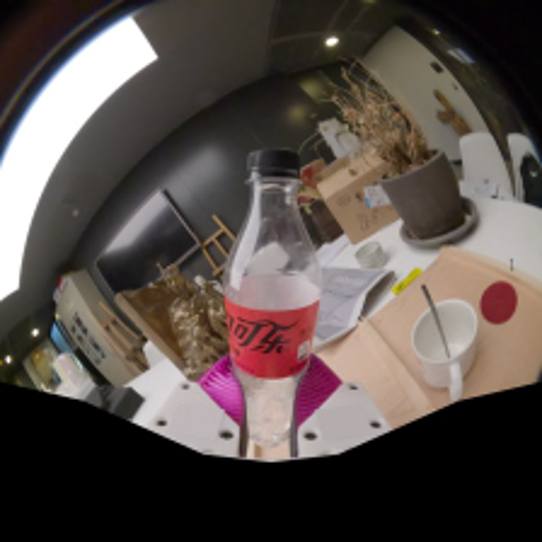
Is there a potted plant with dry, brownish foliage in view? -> Yes, a pot holding dry, brownish foliage is in view.
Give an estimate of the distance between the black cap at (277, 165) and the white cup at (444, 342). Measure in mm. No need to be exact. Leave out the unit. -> 276
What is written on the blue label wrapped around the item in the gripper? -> The label is red rather than blue, and it bears dark Chinese characters.
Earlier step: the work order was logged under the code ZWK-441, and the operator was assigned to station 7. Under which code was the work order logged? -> ZWK-441
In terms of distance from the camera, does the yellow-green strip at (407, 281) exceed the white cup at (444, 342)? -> Yes.
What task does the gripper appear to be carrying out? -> The gripper appears to be grasping or moving a clear plastic drink container.
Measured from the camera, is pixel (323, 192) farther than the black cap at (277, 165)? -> Yes.
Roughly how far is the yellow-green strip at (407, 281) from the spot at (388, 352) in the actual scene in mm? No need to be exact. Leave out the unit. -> 191
